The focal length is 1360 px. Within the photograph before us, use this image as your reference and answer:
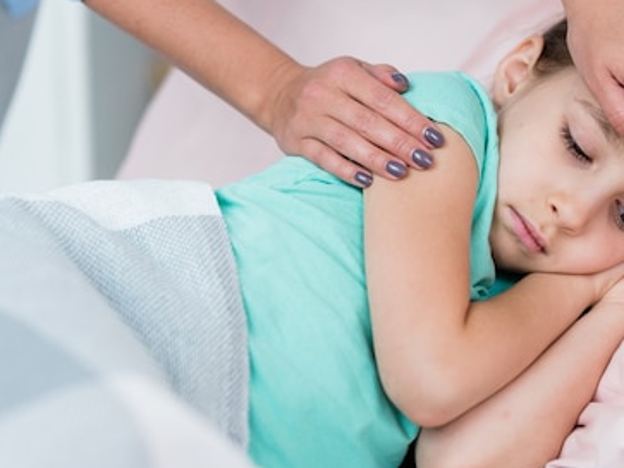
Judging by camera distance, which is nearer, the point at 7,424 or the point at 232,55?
the point at 7,424

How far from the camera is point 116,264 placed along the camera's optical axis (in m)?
1.00

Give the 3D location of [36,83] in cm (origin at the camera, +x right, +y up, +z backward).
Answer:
(-67, 37, -332)

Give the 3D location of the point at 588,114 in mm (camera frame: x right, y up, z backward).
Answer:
(226, 98, -1102)

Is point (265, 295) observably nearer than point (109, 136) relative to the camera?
Yes

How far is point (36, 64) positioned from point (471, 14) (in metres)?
1.90

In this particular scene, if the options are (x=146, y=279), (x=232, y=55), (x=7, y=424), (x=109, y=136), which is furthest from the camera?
(x=109, y=136)

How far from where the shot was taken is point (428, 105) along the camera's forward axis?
1.13 metres

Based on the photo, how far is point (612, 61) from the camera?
104 cm

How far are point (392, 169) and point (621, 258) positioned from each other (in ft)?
0.74

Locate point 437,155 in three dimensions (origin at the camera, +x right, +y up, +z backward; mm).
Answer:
(101, 63, -1089)

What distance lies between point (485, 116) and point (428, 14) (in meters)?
0.52

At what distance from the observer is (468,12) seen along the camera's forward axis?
5.46 feet

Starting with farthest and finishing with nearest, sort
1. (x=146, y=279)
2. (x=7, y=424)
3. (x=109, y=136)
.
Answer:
(x=109, y=136), (x=146, y=279), (x=7, y=424)

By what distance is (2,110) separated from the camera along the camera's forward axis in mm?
1823

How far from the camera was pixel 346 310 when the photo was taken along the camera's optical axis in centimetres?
108

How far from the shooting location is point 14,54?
1.79m

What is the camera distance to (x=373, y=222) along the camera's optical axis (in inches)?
42.2

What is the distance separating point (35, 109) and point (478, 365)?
2458 mm

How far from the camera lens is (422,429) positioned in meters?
1.14

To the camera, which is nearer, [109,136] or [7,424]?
[7,424]

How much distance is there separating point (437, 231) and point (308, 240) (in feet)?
0.38

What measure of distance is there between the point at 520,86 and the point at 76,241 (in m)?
0.45
